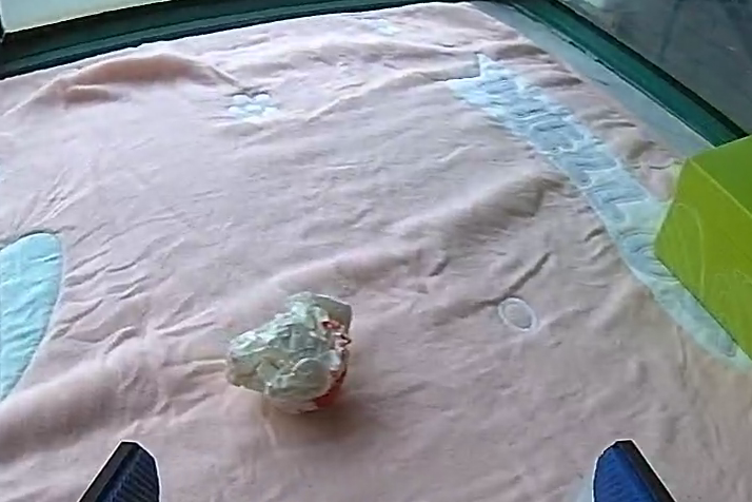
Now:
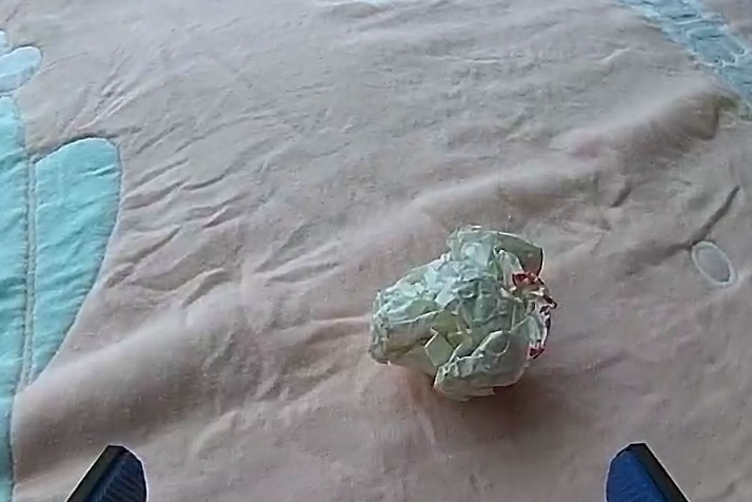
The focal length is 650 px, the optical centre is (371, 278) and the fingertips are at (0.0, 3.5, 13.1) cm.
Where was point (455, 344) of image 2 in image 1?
[278, 368]
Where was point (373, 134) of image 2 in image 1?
[247, 229]
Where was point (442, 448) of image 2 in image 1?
[281, 447]
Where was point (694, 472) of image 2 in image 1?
[488, 467]
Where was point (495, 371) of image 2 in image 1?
[304, 385]
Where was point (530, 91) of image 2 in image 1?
[375, 189]
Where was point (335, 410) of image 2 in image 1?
[207, 421]
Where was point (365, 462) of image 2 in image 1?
[226, 455]
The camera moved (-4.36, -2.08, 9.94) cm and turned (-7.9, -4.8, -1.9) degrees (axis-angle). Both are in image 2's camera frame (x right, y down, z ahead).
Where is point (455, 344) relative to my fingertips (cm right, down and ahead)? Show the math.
In image 1: (278, 368)
Lens distortion: small
Without the rotation = (278, 368) rotated by (7.9, 4.8, 1.9) degrees = (332, 275)
Parallax in x = 332 - 455 = -123 px
Pixels from centre = 332 - 371 = -39 px
Depth = (focal length * move right - pixels from centre * move ahead) / parallax = (650 * (-4.36) - (-39) * 9.94) / (-123) = (-2834 - (-387.66)) / (-123) = -2446.34 / (-123) = 19.9 cm
Right of the camera = (x - centre x) * depth / focal length = (455 - 371) * 19.9 / 650 = 2.6 cm
Down from the camera = (y - centre y) * depth / focal length = (344 - 278) * 19.9 / 650 = 2.0 cm
From the fingertips = (right, down, depth) - fingertips = (2.6, 2.0, 19.9) - (0.0, 3.5, 13.1) = (2.6, -1.5, 6.8) cm
Is that point where the fingertips would close? no
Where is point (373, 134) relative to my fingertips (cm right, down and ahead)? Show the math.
In image 1: (247, 229)
Lens distortion: small
Without the rotation = (247, 229) rotated by (7.9, 4.8, 1.9) degrees = (304, 135)
Parallax in x = 304 - 373 = -69 px
Pixels from centre = 304 - 371 = -67 px
Depth = (focal length * move right - pixels from centre * move ahead) / parallax = (650 * (-4.36) - (-67) * 9.94) / (-69) = (-2834 - (-665.98)) / (-69) = -2168.02 / (-69) = 31.4 cm
Right of the camera: about 0.1 cm
Down from the camera: about -7.1 cm
From the fingertips = (right, down, depth) - fingertips = (0.1, -7.1, 31.4) - (0.0, 3.5, 13.1) = (0.1, -10.6, 18.3) cm
Is that point where the fingertips would close? no
